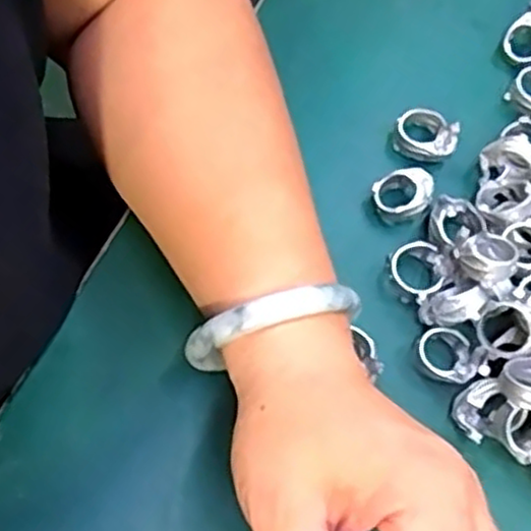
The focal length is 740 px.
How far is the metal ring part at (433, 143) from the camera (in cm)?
36.2
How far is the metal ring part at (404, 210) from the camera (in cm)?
34.9
